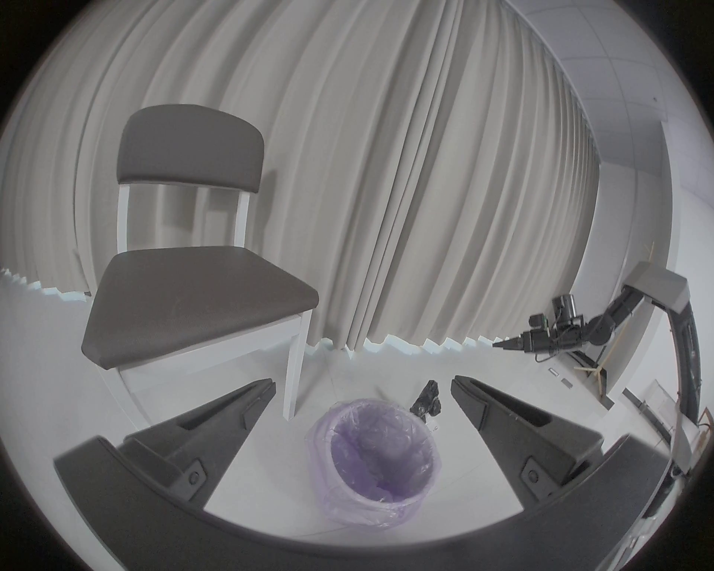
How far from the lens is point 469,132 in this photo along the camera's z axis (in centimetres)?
67.3

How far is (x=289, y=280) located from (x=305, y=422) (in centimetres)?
45.7

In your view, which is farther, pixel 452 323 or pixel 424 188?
pixel 452 323

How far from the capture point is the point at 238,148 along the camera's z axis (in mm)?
398

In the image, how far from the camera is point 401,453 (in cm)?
36.6

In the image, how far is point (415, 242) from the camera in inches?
32.03

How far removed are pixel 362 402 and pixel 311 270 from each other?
1.690ft

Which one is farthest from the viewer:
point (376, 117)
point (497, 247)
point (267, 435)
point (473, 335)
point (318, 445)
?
point (473, 335)

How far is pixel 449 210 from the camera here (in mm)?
827

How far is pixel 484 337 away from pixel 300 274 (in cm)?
154.5

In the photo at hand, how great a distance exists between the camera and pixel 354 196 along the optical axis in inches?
26.49

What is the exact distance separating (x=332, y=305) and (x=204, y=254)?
1.797 ft

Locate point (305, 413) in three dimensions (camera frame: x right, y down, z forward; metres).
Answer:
(-0.167, 0.414, 0.540)

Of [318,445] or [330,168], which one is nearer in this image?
[318,445]

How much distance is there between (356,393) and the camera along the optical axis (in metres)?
0.681

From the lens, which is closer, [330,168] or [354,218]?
[330,168]

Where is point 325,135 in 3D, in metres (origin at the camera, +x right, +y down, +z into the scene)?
(-0.109, -0.515, 0.549)

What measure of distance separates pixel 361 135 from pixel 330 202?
0.260 metres

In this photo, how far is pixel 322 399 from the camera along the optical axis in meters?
0.615

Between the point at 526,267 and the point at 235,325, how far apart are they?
1721mm

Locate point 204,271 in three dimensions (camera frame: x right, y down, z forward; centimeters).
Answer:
(-29.0, -2.8, 30.4)

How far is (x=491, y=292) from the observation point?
3.855 feet

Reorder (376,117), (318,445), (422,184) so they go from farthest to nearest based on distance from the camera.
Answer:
(422,184) > (376,117) > (318,445)
